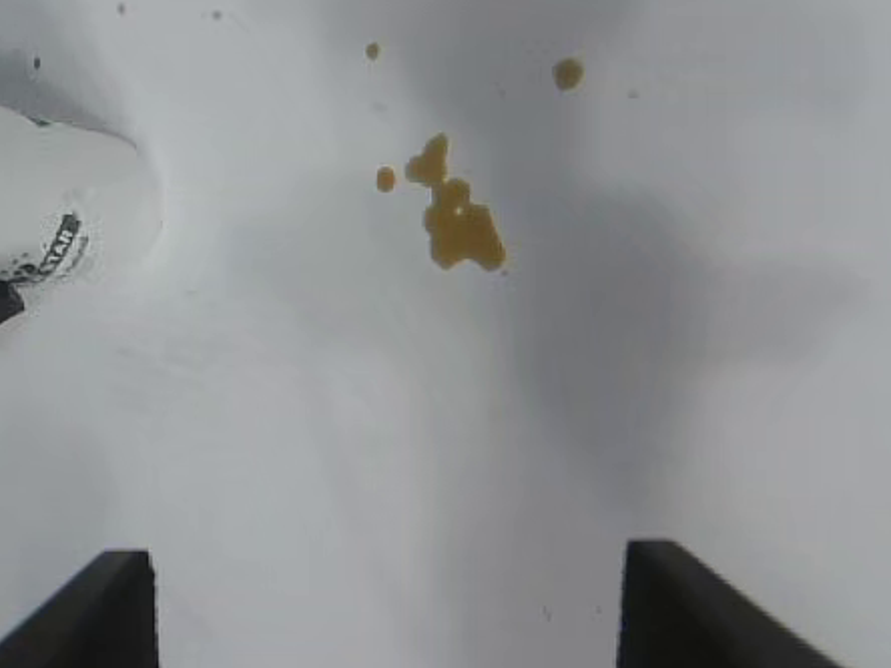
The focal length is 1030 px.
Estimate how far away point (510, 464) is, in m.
0.342
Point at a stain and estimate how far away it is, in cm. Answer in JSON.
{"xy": [462, 225], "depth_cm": 34.9}
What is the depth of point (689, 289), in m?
0.308
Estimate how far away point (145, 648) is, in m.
0.116
